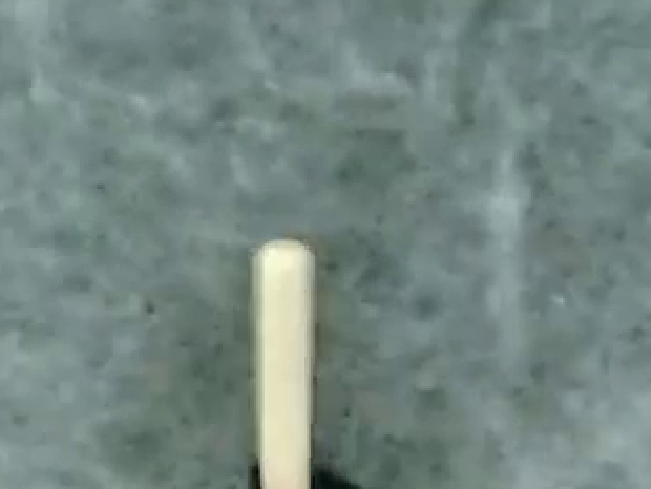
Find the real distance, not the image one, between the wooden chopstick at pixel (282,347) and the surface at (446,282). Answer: My estimate is 1.8cm.
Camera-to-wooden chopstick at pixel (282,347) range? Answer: 9.9cm or so.
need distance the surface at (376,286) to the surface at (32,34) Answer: Close to 4.0cm.
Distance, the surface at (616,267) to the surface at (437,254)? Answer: Looks like 1.8cm.
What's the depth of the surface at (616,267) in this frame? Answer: Depth: 9.6cm.
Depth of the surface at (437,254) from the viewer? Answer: The depth is 9.5cm.
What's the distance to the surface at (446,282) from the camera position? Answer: It's roughly 9.6cm from the lens.
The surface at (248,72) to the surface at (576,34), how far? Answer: 2.9cm
